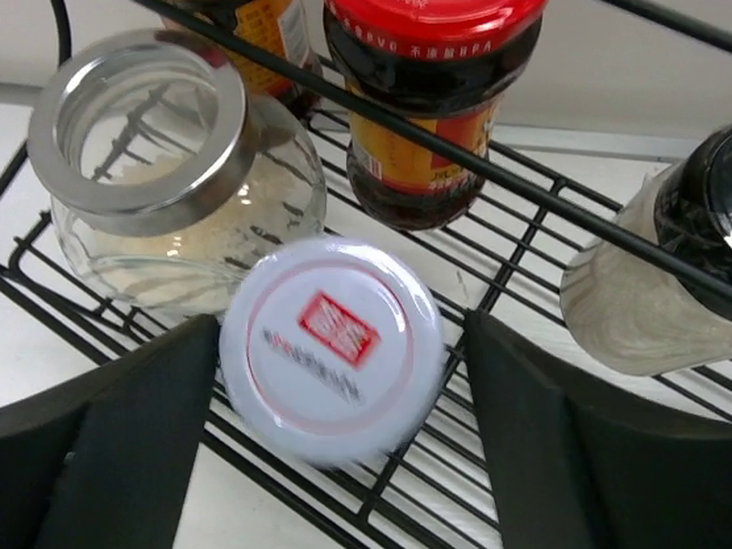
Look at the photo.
| jaw tips to the rack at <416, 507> forward along the tool axis | 0.9 cm |
| claw tip to the white printed lid distance | 1.3 cm |
| approach-axis distance from the jaw tips to the silver-lidded jar at <179, 175> | 3.4 cm |
| the silver-lidded jar at <179, 175> L/R of the gripper | left |
| the rack sideways distance from gripper | right 4.3 cm |
